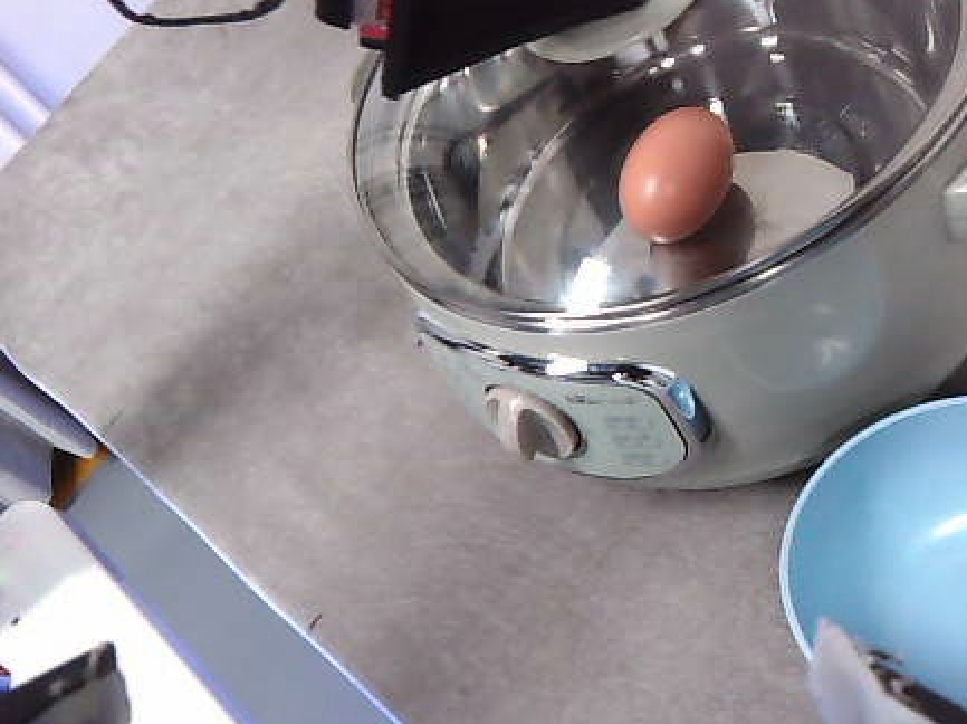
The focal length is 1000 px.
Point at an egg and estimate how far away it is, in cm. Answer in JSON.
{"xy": [675, 177], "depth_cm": 39.7}
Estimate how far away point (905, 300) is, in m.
0.328
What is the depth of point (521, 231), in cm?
45.8
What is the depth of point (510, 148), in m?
0.460
